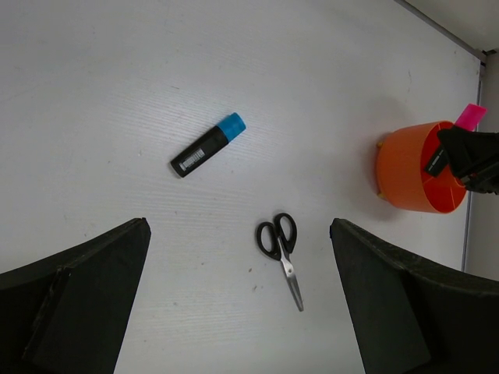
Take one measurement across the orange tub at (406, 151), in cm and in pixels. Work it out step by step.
Physical size ≈ 13.7 cm
Edges: (410, 127), (426, 211)
Size in the image = √((426 - 410)² + (211 - 127)²) = 86 px
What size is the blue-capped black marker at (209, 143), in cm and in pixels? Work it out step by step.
Physical size ≈ 10.4 cm
Edges: (175, 170), (241, 119)
Size in the image = √((241 - 175)² + (170 - 119)²) = 83 px
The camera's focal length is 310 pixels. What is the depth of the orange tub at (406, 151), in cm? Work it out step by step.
Depth = focal length × physical size / size in the image = 310 × 13.7 / 86 = 49.4 cm
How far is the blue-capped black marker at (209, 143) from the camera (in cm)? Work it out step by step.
Depth = focal length × physical size / size in the image = 310 × 10.4 / 83 = 38.8 cm
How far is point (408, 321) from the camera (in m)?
0.078
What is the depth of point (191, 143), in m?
0.370
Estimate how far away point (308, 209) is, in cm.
46.4
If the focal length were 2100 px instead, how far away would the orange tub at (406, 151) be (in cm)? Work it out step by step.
Depth = focal length × physical size / size in the image = 2100 × 13.7 / 86 = 334.5 cm
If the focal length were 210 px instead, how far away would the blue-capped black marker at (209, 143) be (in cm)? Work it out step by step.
Depth = focal length × physical size / size in the image = 210 × 10.4 / 83 = 26.3 cm
